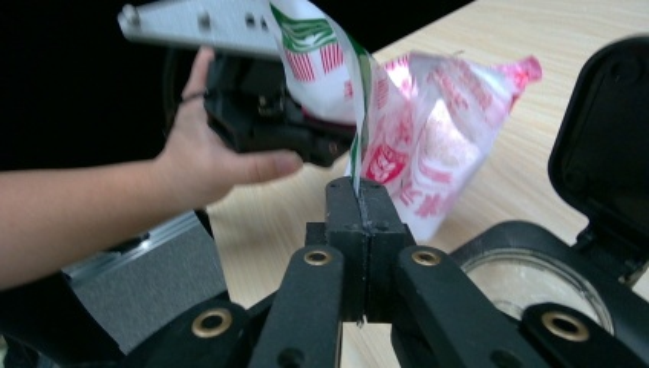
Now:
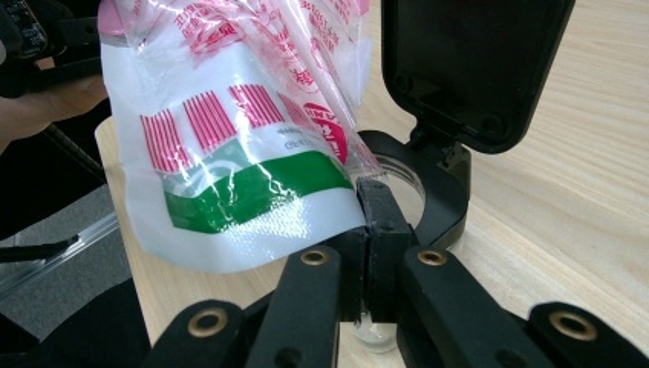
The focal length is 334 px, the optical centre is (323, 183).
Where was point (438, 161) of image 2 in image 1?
[620, 276]
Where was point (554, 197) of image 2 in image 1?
out of view
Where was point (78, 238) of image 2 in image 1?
[150, 236]
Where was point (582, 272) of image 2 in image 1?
out of view
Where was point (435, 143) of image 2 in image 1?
[611, 250]
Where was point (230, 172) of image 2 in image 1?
hidden
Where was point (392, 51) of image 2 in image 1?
[567, 147]
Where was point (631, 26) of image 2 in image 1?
out of view
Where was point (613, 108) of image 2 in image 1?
out of view
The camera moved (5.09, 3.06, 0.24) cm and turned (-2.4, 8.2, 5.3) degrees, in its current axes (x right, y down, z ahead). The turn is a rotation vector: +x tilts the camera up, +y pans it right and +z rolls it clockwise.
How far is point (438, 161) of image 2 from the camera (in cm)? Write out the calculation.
Same point in image 1: (620, 276)
Lens distortion: small
Without the rotation = (620, 276) rotated by (2.4, -8.2, -5.3) degrees = (547, 230)
Parallax in x = 547 - 438 = 109 px
Pixels from centre = 547 - 323 = 224 px
Depth = (focal length * move right - pixels from centre * move ahead) / parallax = (334 * 5.09 - 224 * 0.24) / 109 = (1700.06 - 53.76) / 109 = 1646.3 / 109 = 15.1 cm
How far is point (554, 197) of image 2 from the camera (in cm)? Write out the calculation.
Same point in image 1: out of view, so can't triangulate
Depth by eye ~ 21.2 cm
